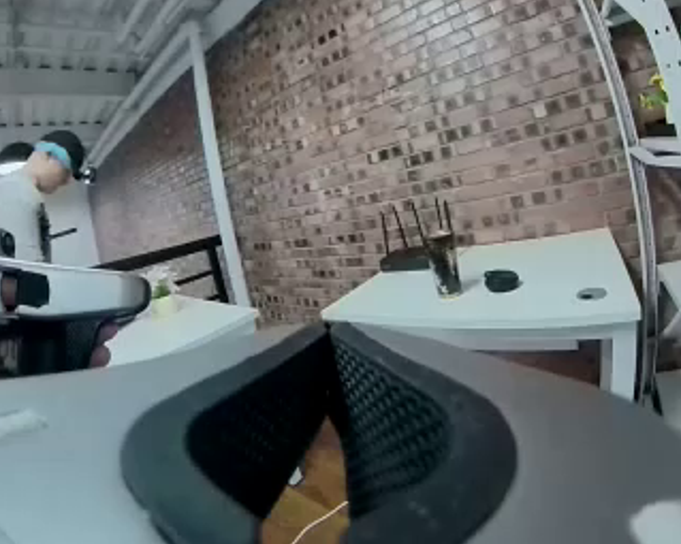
> i need the depth for the spot at pixel (97,304)
[metres]
0.20 m.
> i need the depth for the spot at pixel (425,109)
[metres]
1.15 m.
> i need the depth for the spot at pixel (334,137)
[metres]
1.46 m.
